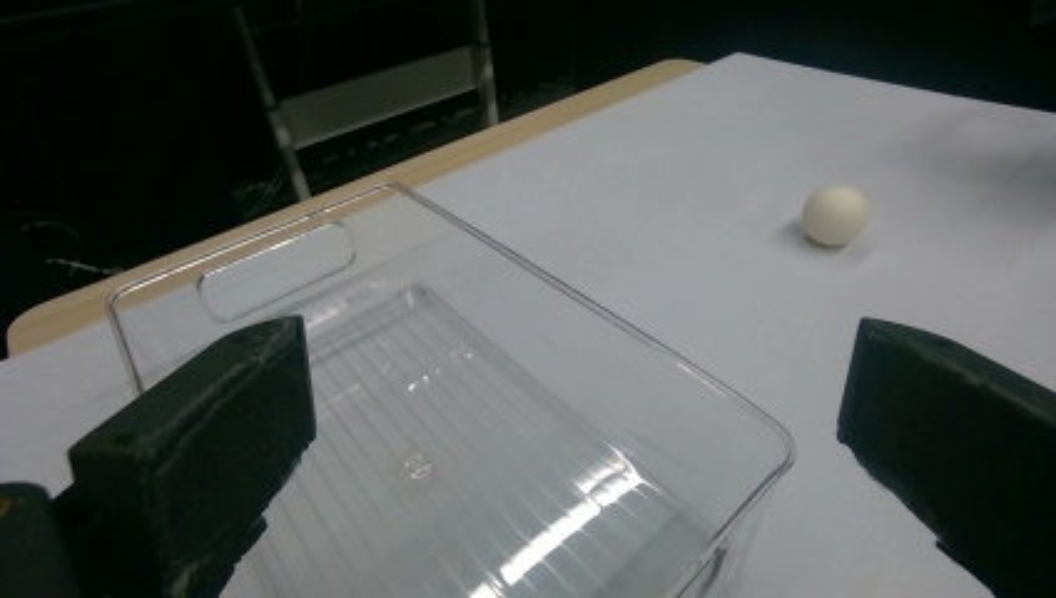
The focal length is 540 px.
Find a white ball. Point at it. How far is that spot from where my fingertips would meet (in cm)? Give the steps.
Where the fingertips would meet: at (574, 335), depth ≈ 11.4 cm
White ball: at (838, 205), depth ≈ 35.1 cm
Ahead = object depth - fingertip depth = 35.1 - 11.4 = 23.7 cm
Right of the fingertips ≈ 19.3 cm
Down from the fingertips ≈ -6.9 cm
Distance = √(ahead² + right² + down²) = √(23.7² + 19.3² + (-6.9)²) = 31.3 cm
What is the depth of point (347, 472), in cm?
26.6
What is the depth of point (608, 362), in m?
0.246
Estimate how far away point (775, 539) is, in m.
0.225
